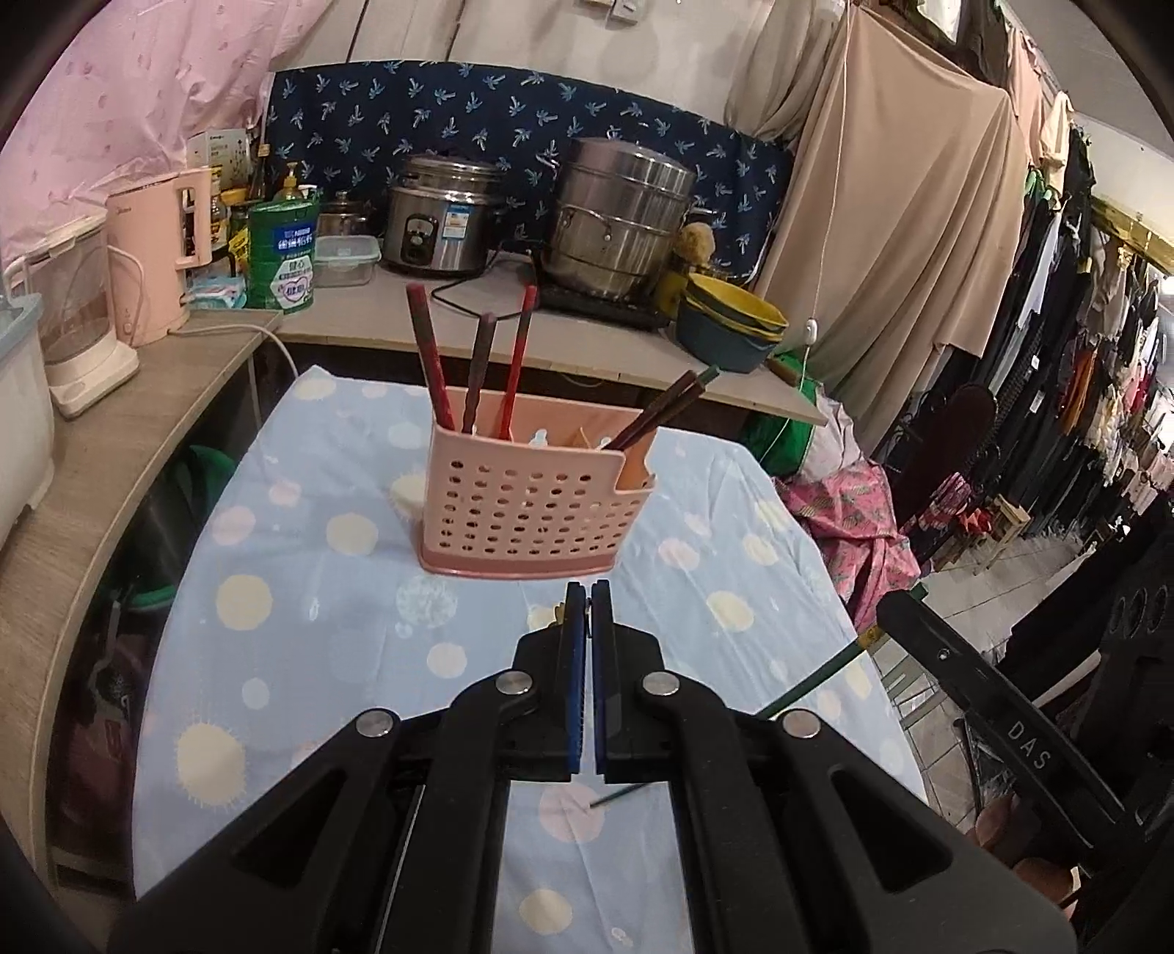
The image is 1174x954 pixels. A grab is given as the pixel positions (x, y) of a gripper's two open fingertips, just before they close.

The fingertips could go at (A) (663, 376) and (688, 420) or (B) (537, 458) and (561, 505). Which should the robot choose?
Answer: B

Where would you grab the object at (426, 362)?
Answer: [[627, 396], [710, 400]]

